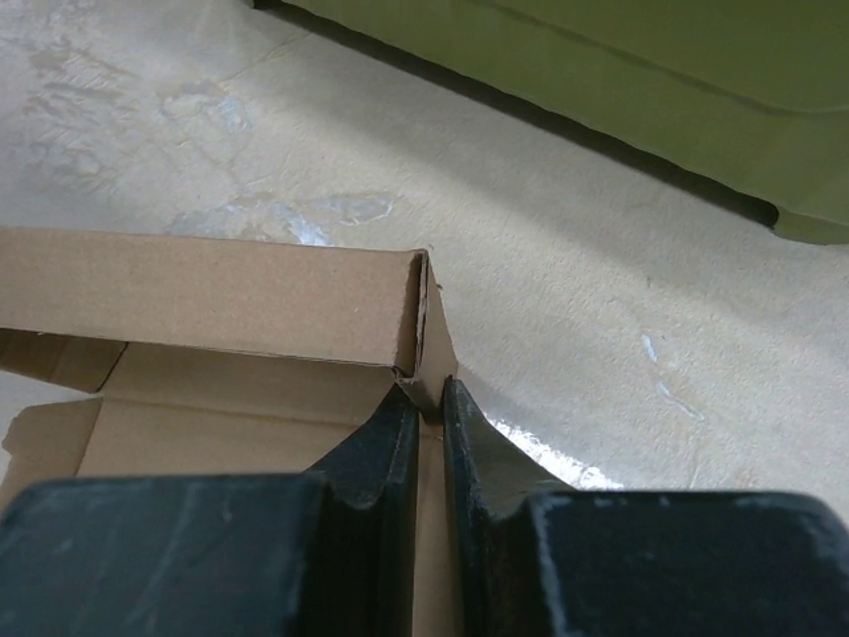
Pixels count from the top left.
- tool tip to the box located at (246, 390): 2.8 inches
